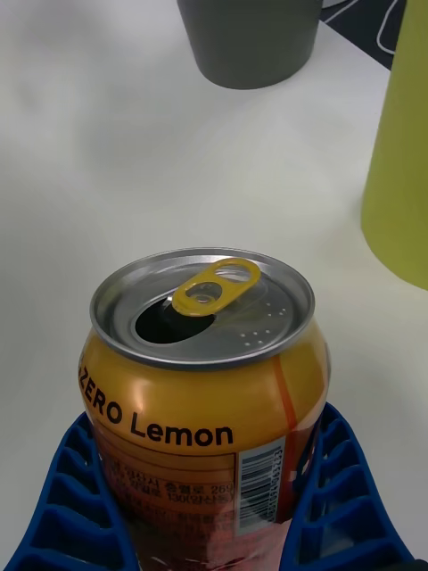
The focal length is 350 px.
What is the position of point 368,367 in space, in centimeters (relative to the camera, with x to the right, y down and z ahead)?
(13.4, 6.7, 29.4)

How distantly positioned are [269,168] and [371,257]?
148mm

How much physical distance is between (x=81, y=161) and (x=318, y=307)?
0.342 metres

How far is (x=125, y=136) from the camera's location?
0.450 meters

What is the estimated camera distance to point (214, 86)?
0.455 metres

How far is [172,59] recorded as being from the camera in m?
0.492

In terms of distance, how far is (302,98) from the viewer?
0.419 meters

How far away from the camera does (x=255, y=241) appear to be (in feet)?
1.178

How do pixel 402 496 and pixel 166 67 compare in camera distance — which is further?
pixel 166 67

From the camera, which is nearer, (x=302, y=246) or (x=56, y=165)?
(x=302, y=246)

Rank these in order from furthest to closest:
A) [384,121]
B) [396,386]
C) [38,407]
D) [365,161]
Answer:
[365,161] > [38,407] > [396,386] > [384,121]

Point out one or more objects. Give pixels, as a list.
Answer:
- can (202, 393)

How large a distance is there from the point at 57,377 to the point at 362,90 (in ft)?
1.513

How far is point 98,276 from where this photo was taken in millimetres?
371

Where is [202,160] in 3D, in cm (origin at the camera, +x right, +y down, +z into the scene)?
(-0.9, -15.1, 41.3)

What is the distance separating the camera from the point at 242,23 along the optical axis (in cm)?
36.0

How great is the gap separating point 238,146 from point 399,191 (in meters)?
0.215

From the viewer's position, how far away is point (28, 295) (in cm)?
37.8
